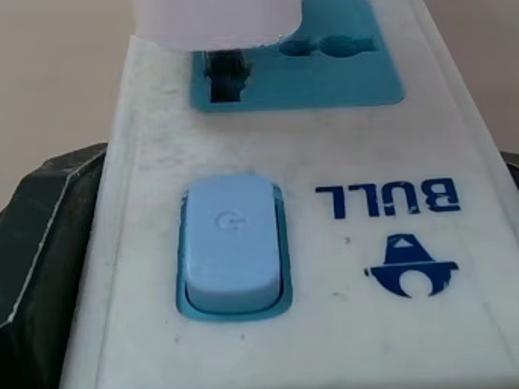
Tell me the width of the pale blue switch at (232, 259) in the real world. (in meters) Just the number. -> 0.011
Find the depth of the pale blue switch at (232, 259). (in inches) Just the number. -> 2.6
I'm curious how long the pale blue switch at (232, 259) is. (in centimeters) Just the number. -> 1.7
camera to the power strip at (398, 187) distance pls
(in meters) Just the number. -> 0.075
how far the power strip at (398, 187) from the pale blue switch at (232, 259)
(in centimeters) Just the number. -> 2.3
